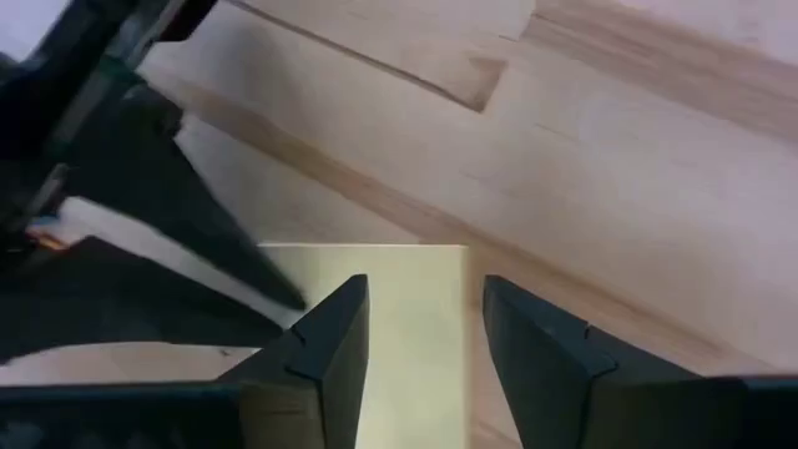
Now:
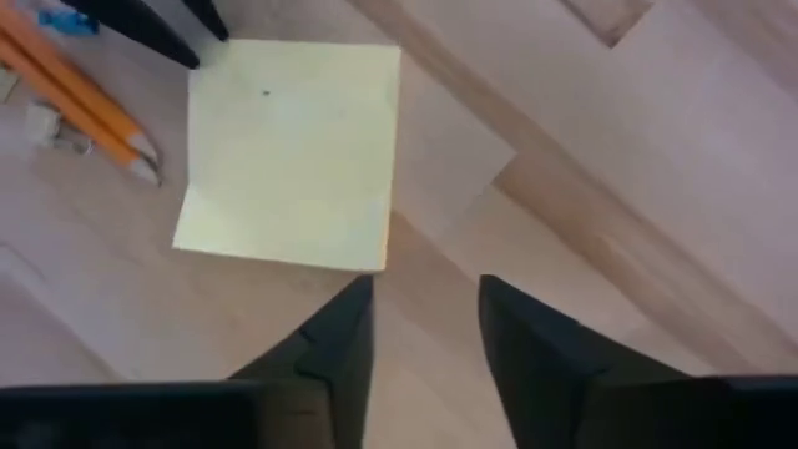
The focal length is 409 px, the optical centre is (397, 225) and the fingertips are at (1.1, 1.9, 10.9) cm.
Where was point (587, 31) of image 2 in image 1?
[451, 102]
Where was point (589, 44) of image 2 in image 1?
[457, 114]
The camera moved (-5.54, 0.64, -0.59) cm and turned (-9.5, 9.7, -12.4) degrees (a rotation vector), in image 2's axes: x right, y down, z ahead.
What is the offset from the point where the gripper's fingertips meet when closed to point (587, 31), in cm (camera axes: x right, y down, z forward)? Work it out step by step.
In image 1: (451, 102)
Lens distortion: small
With the camera's turn undone = (451, 102) rotated by (9.5, -9.7, 12.4) degrees = (417, 34)
Disparity in x = 417 - 587 = -170 px
Pixels from centre = 417 - 397 = 20 px
Depth = (focal length * move right - pixels from centre * move ahead) / disparity = (409 * (-5.54) - 20 * (-0.59)) / (-170) = (-2265.86 - (-11.8)) / (-170) = -2254.06 / (-170) = 13.3 cm
Right of the camera: about 6.3 cm
Down from the camera: about -6.4 cm
Offset = (right, down, depth) - fingertips = (6.3, -6.4, 13.3) - (1.1, 1.9, 10.9) = (5.2, -8.3, 2.4) cm
Between the fingers? no
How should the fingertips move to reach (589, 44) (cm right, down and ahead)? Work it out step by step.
In image 1: (457, 114)
Lens distortion: small
With the camera's turn undone = (457, 114) rotated by (9.5, -9.7, 12.4) degrees = (420, 49)
Disparity in x = 420 - 589 = -169 px
Pixels from centre = 420 - 397 = 23 px
Depth = (focal length * move right - pixels from centre * move ahead) / disparity = (409 * (-5.54) - 23 * (-0.59)) / (-169) = (-2265.86 - (-13.57)) / (-169) = -2252.29 / (-169) = 13.3 cm
Right of the camera = (x - centre x) * depth / focal length = (589 - 397) * 13.3 / 409 = 6.2 cm
Down from the camera = (y - centre y) * depth / focal length = (44 - 225) * 13.3 / 409 = -5.9 cm
Offset = (right, down, depth) - fingertips = (6.2, -5.9, 13.3) - (1.1, 1.9, 10.9) = (5.1, -7.8, 2.4) cm
Between the fingers? no
